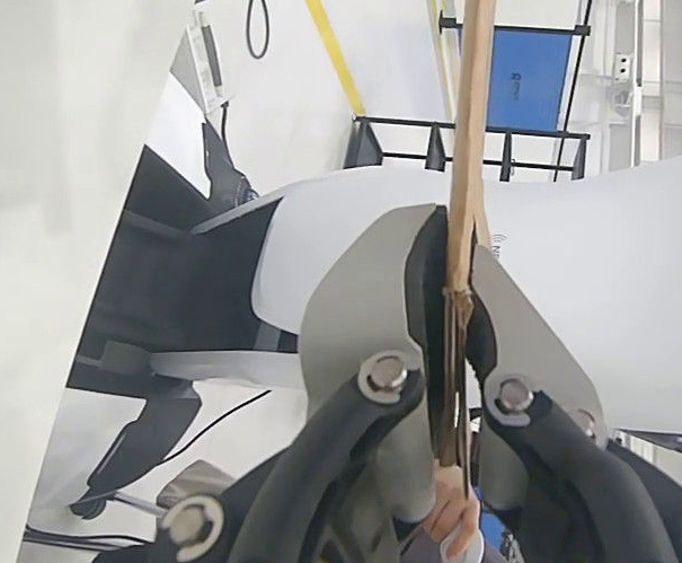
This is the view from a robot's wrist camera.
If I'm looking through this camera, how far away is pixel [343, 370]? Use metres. 0.099 metres or so.
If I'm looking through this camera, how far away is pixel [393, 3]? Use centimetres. Roughly 287.5 centimetres from the viewpoint.
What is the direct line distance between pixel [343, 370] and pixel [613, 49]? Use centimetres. About 553.6 centimetres, straight-line.
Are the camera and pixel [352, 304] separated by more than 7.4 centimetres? yes
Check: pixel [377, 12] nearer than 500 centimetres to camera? yes
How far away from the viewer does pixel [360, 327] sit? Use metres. I'd estimate 0.102 metres.
